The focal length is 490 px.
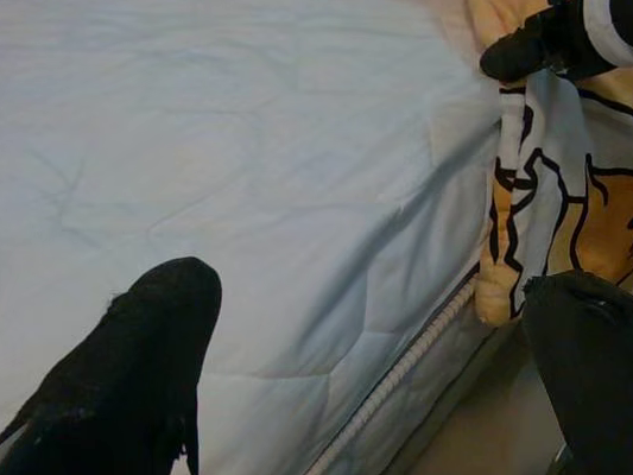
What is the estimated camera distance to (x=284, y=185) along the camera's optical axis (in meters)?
0.312

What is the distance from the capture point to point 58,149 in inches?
13.71

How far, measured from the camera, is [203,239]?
0.965ft

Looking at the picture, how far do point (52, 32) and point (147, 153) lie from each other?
0.193 metres

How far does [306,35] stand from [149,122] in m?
0.145

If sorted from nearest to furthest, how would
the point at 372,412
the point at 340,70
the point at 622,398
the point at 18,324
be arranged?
the point at 622,398, the point at 18,324, the point at 372,412, the point at 340,70

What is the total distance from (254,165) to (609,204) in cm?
29.7

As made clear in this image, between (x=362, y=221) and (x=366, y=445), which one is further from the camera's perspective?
(x=366, y=445)

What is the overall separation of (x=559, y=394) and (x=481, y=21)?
0.341 m

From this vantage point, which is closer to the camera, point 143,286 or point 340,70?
point 143,286

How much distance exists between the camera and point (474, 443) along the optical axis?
0.785m

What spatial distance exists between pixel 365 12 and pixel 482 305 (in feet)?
0.841

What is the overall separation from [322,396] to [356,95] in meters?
0.209

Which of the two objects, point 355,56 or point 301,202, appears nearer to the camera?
point 301,202

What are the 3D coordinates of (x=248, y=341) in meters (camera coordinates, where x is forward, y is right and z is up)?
(0.259, -0.036, -0.055)

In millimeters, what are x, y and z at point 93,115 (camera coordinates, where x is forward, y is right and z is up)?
(366, -163, 89)

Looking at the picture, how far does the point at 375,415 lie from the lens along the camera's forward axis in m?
0.331

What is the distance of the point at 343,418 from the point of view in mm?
297

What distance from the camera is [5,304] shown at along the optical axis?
0.914ft

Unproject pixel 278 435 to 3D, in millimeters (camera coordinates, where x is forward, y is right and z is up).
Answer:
(254, -20, -104)

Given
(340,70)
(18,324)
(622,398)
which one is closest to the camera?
(622,398)

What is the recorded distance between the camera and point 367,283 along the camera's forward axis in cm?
29.0

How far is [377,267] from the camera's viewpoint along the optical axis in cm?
29.3
